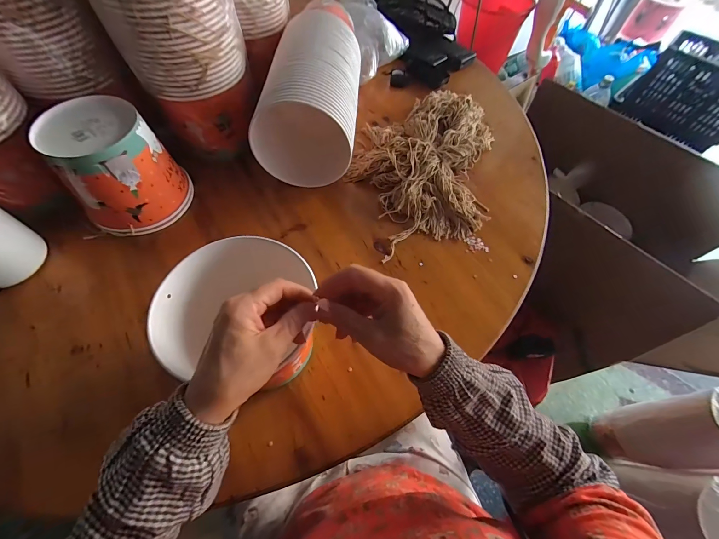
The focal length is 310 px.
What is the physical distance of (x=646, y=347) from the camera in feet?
2.269

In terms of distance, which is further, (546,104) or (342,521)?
(546,104)

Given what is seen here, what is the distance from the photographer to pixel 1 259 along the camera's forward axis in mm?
416

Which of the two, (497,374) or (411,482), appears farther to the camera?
(411,482)

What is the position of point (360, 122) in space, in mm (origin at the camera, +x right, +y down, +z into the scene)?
(2, -324, 678)

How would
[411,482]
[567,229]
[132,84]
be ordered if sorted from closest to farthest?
[411,482]
[132,84]
[567,229]

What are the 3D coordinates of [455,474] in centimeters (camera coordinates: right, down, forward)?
(16.3, 34.9, 52.4)

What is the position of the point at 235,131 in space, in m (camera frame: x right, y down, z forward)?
(-0.225, -0.252, 0.561)

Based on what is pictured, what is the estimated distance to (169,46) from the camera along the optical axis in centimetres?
41.3

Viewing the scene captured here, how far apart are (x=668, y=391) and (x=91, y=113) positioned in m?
1.830

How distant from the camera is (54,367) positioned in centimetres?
39.8

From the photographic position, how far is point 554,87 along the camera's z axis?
883 mm

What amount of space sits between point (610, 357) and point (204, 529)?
3.064 ft

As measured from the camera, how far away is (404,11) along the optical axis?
2.675 ft

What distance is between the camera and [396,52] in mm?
758

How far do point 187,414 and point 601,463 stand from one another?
1.275 ft

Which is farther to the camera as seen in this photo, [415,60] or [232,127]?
[415,60]

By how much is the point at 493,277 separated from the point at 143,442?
0.474m

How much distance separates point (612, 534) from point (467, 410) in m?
0.133

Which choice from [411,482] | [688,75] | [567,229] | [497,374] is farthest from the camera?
[688,75]

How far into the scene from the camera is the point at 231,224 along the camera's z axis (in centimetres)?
51.8

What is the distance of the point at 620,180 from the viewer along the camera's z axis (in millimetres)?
928

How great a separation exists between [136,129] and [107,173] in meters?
0.072
